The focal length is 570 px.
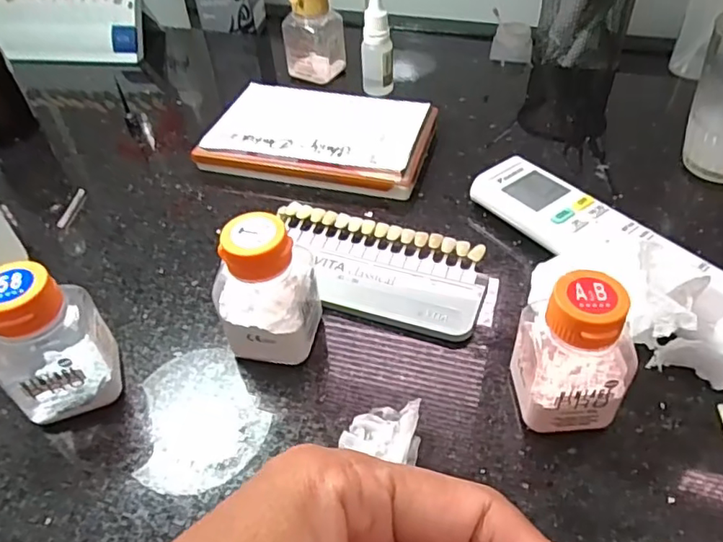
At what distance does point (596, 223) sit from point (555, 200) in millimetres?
29

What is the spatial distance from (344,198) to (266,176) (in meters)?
0.06

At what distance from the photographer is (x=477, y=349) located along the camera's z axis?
0.952 feet

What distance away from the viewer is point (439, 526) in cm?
12.9

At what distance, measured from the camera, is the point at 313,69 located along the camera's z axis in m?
0.48

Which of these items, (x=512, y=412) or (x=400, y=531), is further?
(x=512, y=412)

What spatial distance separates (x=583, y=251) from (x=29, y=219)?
1.116 ft

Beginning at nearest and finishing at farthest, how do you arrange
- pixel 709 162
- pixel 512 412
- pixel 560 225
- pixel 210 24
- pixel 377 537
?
1. pixel 377 537
2. pixel 512 412
3. pixel 560 225
4. pixel 709 162
5. pixel 210 24

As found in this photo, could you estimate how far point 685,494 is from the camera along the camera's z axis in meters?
0.23

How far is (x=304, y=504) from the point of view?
12.2 centimetres

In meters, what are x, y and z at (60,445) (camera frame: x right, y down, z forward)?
(-0.137, 0.080, 0.268)

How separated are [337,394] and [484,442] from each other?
72 mm

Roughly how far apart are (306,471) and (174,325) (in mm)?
203

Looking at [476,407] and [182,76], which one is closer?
[476,407]

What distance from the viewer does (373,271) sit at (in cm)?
32.5

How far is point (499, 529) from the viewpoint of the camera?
128 millimetres

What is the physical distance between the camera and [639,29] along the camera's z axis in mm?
509

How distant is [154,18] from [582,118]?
439mm

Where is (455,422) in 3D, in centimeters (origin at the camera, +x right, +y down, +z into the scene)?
(4.3, 7.0, 26.2)

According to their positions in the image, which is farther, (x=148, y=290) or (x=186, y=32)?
(x=186, y=32)

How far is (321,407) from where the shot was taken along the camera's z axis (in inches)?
10.69

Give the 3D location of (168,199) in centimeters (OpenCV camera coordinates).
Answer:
(-12.9, -4.8, 38.7)

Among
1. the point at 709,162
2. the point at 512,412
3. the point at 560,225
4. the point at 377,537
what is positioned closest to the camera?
the point at 377,537
